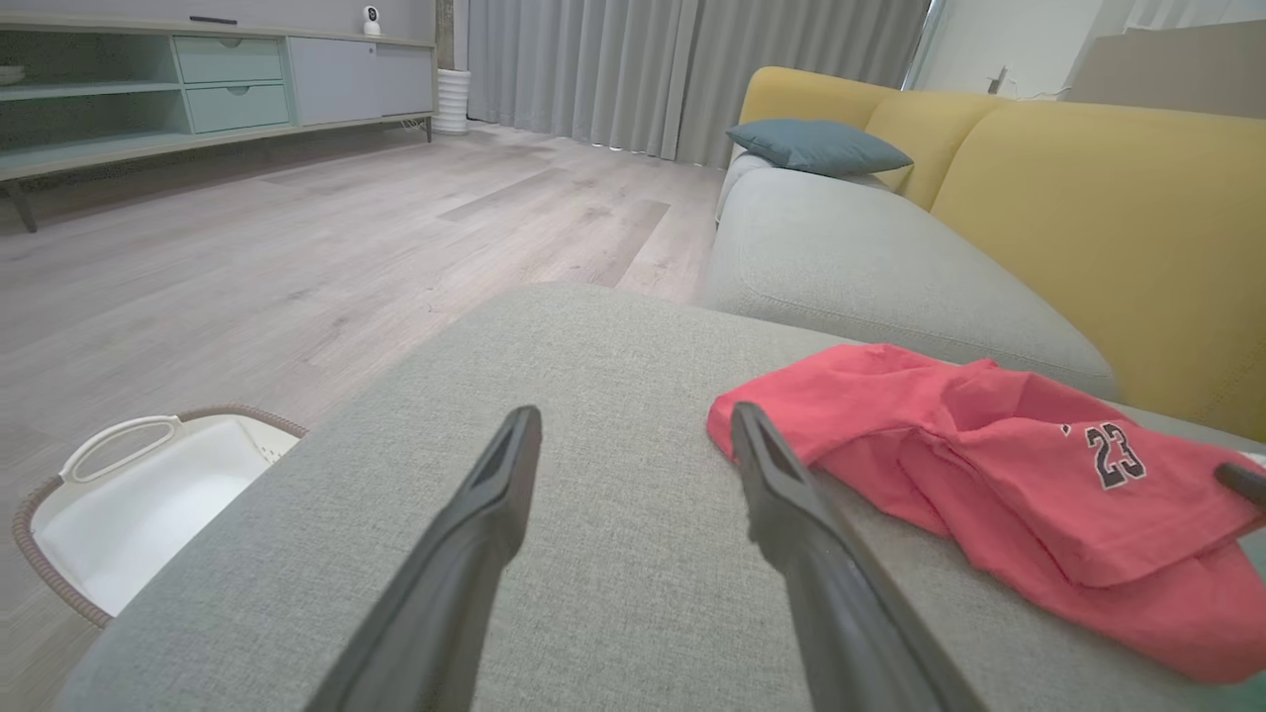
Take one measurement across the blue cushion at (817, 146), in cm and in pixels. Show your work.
Real size ≈ 65.0 cm
Opposite edges: (728, 129), (910, 164)
Size in the image = sqrt((910 - 728)^2 + (164 - 129)^2) = 185 px
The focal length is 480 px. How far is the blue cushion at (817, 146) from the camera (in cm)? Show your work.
Depth = focal length * real size / size in the image = 480 * 65.0 / 185 = 168.6 cm
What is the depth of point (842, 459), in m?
0.255
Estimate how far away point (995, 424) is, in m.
0.242
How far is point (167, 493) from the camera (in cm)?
52.3
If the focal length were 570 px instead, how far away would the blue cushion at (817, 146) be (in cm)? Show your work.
Depth = focal length * real size / size in the image = 570 * 65.0 / 185 = 200.3 cm
